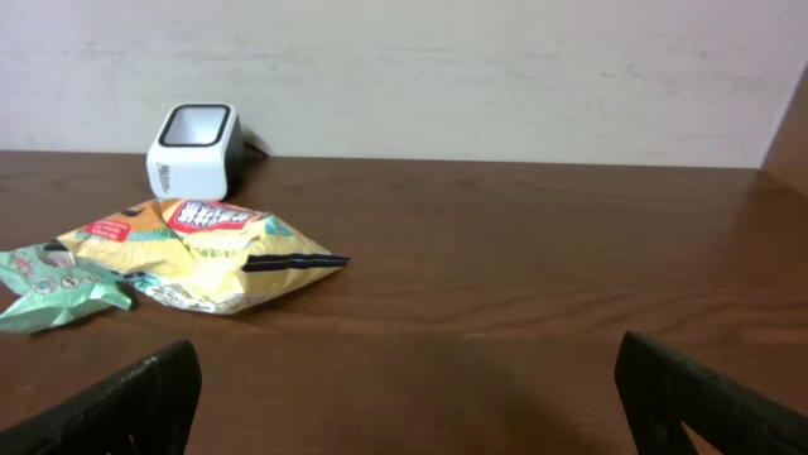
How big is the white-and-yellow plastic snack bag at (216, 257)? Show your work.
Real size ≈ 22.9 cm
Endpoints: (61, 235), (329, 274)
Size in pixels = √((329 - 61)² + (274 - 235)²) = 271 px
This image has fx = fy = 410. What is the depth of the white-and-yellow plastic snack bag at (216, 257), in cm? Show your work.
Distance = focal length × real size / size in pixels = 410 × 22.9 / 271 = 34.6 cm
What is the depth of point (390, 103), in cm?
57.2
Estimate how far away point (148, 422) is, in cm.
7.5
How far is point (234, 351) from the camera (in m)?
0.304
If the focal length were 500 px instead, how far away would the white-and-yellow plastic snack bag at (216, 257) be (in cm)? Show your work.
Distance = focal length × real size / size in pixels = 500 × 22.9 / 271 = 42.3 cm
